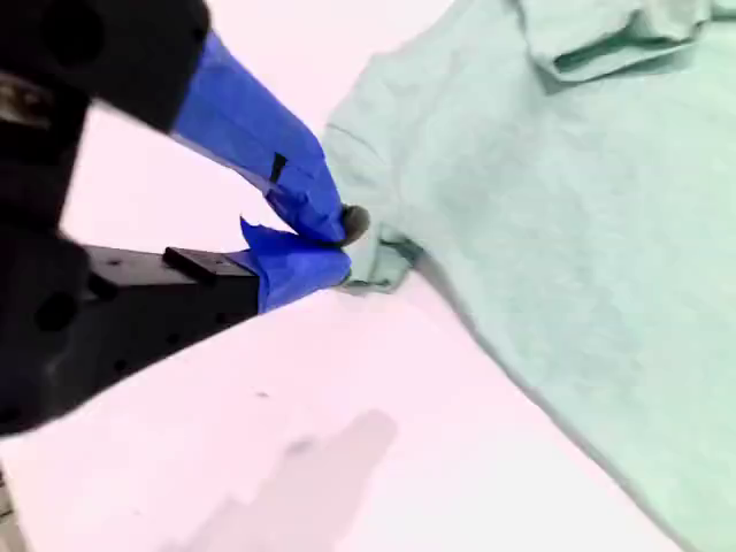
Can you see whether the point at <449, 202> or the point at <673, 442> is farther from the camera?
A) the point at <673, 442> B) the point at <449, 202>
B
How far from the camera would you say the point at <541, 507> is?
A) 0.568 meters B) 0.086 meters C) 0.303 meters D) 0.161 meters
D
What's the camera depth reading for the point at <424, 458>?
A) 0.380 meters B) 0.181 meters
B
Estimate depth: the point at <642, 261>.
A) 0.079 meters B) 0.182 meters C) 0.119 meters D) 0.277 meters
B
